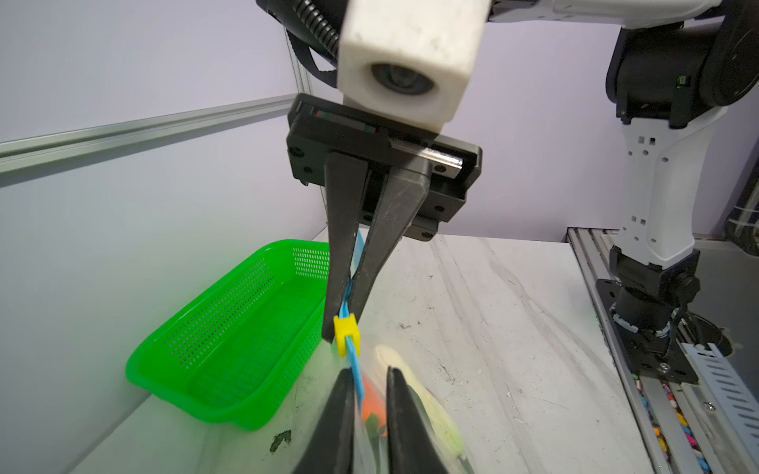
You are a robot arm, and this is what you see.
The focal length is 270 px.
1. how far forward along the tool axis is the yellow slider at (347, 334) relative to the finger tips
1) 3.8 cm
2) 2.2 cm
2
